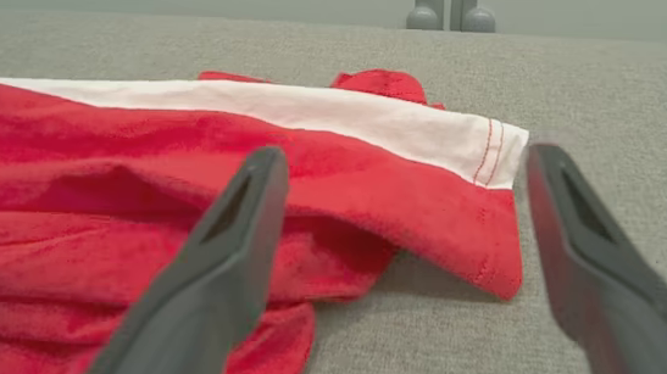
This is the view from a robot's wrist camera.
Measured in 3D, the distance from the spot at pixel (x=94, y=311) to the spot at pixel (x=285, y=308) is 6.0 cm.
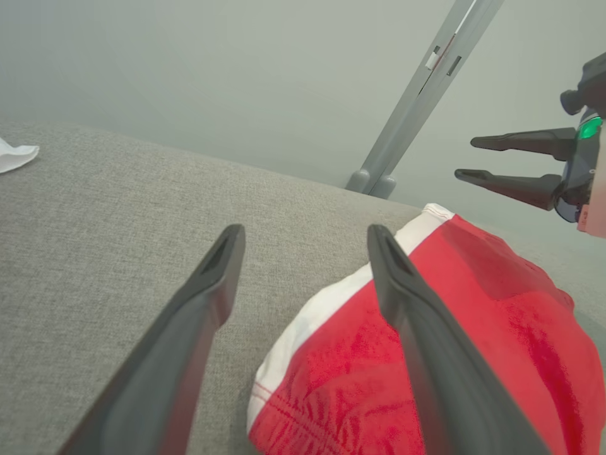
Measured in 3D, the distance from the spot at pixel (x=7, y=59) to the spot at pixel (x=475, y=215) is 100.1 cm.
